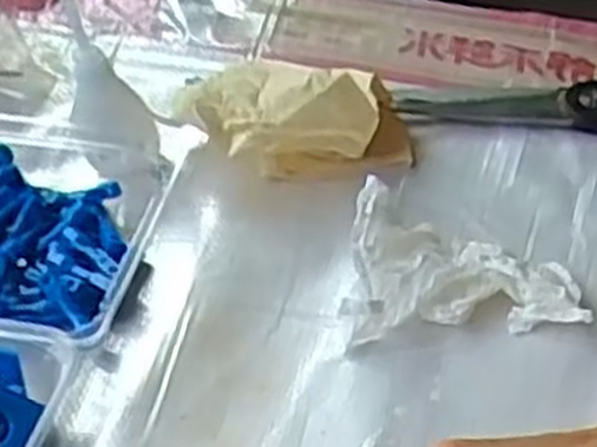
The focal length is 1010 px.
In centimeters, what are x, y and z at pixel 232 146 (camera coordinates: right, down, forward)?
(-2.9, -3.6, 50.5)

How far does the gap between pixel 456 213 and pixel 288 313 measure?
95 mm

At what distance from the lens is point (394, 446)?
405 mm

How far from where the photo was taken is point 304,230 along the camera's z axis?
0.491 meters

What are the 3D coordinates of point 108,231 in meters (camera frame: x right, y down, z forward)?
(-0.084, 0.005, 0.499)

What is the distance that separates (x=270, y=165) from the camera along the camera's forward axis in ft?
1.668

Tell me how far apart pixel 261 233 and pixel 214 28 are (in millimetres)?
173

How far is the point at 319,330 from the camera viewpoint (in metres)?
0.456

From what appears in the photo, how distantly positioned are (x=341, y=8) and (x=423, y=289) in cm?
23.7

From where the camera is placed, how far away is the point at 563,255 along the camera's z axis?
18.34 inches

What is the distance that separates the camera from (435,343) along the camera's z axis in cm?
43.7

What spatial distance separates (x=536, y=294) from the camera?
1.412 feet

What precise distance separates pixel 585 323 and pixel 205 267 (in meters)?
0.174

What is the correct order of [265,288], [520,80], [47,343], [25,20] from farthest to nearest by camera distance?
[25,20] > [520,80] > [265,288] > [47,343]

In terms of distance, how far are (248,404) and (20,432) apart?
86 millimetres

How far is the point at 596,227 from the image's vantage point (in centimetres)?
46.9

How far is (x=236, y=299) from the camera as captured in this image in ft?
1.540

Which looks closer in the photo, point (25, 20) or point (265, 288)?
point (265, 288)

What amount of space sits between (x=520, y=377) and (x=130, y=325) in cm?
17.4

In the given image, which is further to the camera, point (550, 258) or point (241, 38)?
point (241, 38)

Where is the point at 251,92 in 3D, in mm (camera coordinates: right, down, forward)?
(-22, -67, 553)

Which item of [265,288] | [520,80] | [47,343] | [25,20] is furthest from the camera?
[25,20]

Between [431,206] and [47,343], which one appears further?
[431,206]
